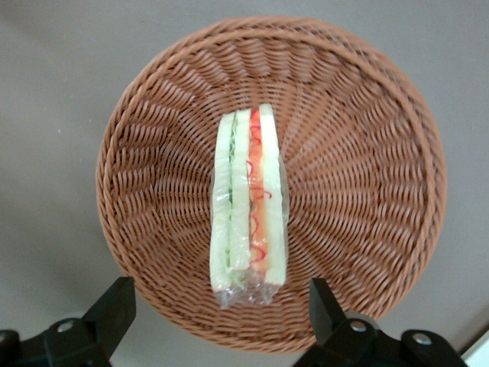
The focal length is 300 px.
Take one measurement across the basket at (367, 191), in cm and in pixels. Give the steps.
Real span ~ 29.1 cm
Edge pixels: (111, 251), (430, 113)
Apparent span = sqrt((430 - 111)**2 + (251 - 113)**2) = 348 px
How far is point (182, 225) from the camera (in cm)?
30.4
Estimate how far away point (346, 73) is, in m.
0.23
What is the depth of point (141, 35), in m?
0.28
